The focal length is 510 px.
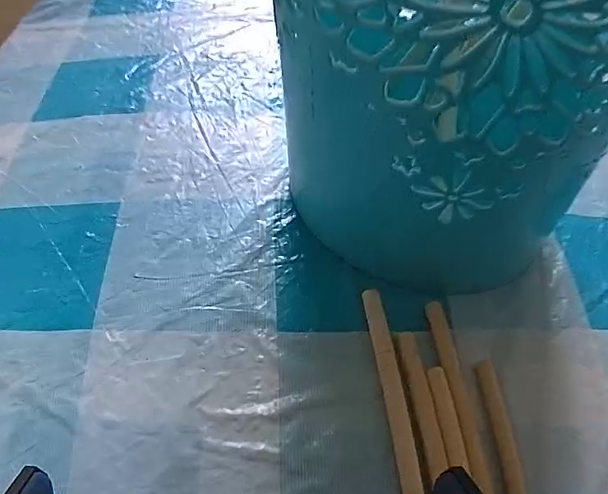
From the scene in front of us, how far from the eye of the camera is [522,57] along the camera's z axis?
90mm

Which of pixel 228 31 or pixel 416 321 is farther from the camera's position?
pixel 228 31

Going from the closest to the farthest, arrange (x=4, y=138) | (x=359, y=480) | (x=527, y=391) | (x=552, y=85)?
1. (x=552, y=85)
2. (x=359, y=480)
3. (x=527, y=391)
4. (x=4, y=138)

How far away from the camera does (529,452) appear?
127 mm

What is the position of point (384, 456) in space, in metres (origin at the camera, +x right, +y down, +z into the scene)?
(0.023, 0.054, 0.125)

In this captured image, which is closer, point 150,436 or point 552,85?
point 552,85

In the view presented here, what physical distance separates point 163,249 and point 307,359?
0.062 m

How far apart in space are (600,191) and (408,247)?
0.418 ft

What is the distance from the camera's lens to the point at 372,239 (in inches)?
5.99

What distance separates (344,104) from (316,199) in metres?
0.043

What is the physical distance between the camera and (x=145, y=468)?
11.7cm

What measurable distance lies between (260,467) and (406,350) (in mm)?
54

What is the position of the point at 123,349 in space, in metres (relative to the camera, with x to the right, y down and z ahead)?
(-0.052, 0.029, 0.139)

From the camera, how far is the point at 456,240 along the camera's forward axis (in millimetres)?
141

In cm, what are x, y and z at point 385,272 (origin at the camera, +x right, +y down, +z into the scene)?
(2.6, 0.7, 15.9)

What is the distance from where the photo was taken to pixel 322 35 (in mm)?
112

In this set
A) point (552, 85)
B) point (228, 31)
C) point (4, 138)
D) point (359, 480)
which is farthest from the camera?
point (228, 31)

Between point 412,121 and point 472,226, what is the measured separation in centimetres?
3.8

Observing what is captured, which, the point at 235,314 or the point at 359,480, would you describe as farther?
the point at 235,314

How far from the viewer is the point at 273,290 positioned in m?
0.157

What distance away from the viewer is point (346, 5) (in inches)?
3.94

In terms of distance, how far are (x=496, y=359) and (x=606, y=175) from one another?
13.5 cm

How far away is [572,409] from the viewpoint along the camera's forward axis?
0.137 metres
